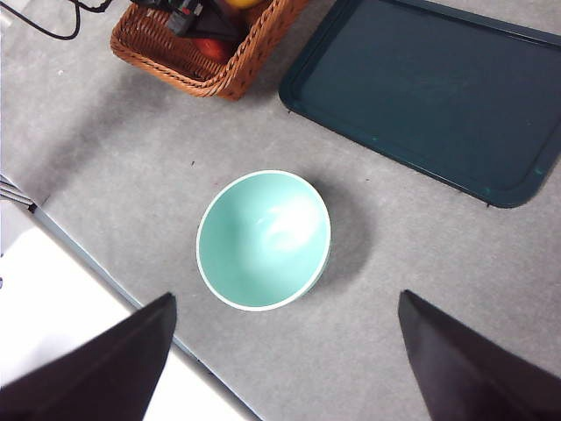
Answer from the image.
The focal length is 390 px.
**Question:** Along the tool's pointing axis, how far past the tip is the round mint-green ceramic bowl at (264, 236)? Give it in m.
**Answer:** about 0.245 m

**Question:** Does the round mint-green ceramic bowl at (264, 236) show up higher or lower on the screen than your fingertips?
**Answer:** higher

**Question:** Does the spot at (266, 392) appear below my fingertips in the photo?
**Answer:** yes

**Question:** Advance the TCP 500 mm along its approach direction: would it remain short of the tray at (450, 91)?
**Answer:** no

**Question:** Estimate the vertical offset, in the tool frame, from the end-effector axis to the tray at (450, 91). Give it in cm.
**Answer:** up by 4.1 cm

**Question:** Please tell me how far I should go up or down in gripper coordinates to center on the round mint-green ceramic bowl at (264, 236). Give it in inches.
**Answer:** down by 3.6 in

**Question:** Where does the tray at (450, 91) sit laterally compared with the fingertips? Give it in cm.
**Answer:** right by 15.1 cm

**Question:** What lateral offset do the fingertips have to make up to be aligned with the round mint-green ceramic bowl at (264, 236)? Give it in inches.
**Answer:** left by 0.9 in

